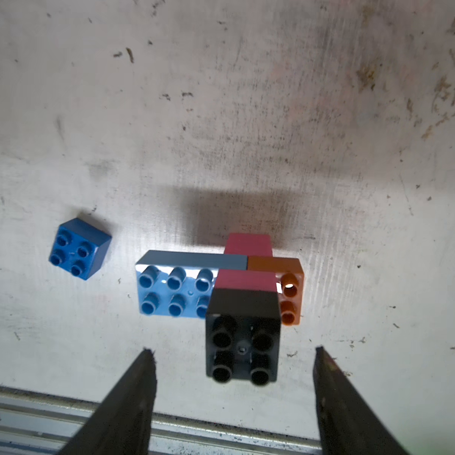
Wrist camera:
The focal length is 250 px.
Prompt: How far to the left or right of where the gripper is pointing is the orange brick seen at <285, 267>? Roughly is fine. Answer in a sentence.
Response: The lateral offset of the orange brick seen at <285, 267> from the gripper fingertips is 3 cm right.

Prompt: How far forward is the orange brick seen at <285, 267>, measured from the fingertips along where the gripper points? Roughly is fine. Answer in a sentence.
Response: The forward distance from the fingertips along the gripper's axis to the orange brick seen at <285, 267> is 5 cm.

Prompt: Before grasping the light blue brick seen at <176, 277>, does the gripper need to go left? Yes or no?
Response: yes

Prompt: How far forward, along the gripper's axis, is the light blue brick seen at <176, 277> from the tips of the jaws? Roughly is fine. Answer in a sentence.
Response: Along the gripper's pointing direction, the light blue brick seen at <176, 277> lies ahead of the fingertips by 5 cm.

